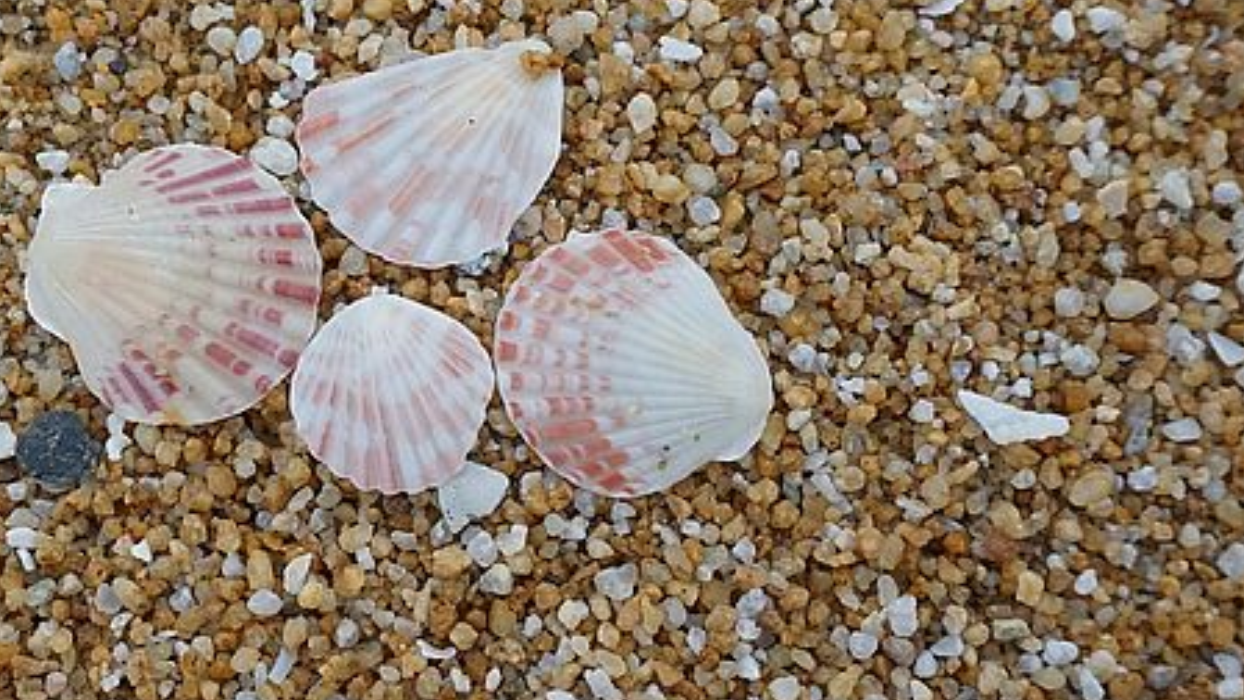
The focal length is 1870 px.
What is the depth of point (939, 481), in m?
0.192
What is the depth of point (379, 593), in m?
0.190
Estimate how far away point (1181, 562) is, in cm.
19.1
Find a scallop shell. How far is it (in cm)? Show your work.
Pixel: (176, 284)
Opposite edges: (31, 243), (312, 320)
Apparent size = √((312 − 31)² + (320 − 243)²) = 291 px
Physical size ≈ 3.0 cm
Depth = focal length × physical size / apparent size = 1870 × 3.0 / 291 = 19.3 cm
